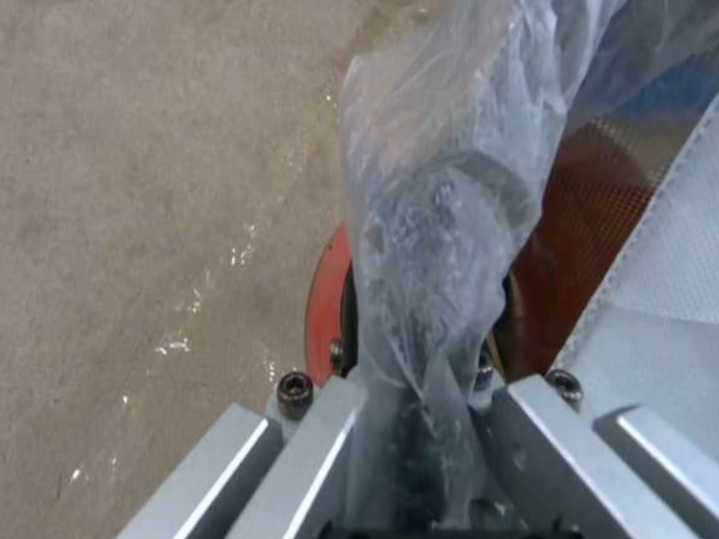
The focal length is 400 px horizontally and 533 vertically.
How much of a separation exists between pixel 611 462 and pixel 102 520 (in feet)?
1.36

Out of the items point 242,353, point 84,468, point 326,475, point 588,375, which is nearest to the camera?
point 326,475

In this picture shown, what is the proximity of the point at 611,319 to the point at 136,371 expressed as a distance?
41.7 centimetres

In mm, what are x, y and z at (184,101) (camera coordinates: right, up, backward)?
(-240, 173, -552)

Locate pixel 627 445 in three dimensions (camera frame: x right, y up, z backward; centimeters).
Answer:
(5.1, -2.5, -7.6)

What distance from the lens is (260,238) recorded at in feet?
1.65

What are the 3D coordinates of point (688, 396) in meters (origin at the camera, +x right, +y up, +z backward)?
(0.117, -0.034, -0.142)

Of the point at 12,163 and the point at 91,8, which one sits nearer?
the point at 12,163

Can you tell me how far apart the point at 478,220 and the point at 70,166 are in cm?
53.6

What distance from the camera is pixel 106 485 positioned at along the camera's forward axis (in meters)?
0.36

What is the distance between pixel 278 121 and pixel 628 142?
519 mm

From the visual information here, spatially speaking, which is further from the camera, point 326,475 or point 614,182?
point 614,182

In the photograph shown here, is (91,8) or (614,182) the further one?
(91,8)

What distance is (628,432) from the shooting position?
0.251ft

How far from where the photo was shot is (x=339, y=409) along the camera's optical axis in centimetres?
8.4

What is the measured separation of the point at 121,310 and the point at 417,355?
1.405ft

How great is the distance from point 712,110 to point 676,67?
0.01 m

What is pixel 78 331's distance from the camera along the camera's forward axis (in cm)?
40.7

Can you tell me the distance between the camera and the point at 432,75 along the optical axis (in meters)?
0.10

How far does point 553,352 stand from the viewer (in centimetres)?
14.8

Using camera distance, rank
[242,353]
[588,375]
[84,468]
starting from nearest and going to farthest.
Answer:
[588,375]
[84,468]
[242,353]

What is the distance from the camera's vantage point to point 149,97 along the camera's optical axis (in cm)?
54.0

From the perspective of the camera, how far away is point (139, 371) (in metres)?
0.41
